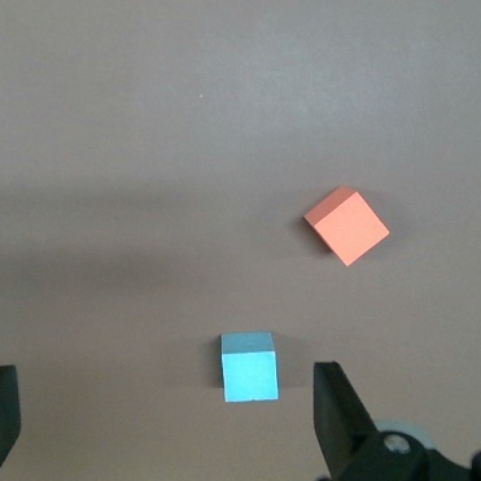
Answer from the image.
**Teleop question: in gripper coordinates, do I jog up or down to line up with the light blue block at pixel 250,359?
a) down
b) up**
a

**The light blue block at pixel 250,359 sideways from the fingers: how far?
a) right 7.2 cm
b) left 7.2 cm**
a

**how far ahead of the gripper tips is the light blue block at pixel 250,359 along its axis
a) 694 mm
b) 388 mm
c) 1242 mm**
b

